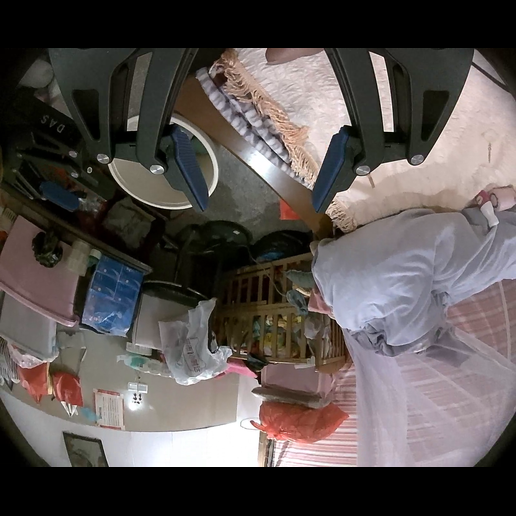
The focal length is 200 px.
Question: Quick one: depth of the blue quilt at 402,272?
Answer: 33.7 centimeters

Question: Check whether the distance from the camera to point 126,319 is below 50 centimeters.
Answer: Nope

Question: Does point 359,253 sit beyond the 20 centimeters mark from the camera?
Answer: Yep

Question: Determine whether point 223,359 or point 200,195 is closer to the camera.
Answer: Point 200,195

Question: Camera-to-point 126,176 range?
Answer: 37.7 centimeters

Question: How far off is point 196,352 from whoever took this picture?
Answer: 92.5 centimeters

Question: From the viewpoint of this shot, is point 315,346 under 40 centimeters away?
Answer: Nope

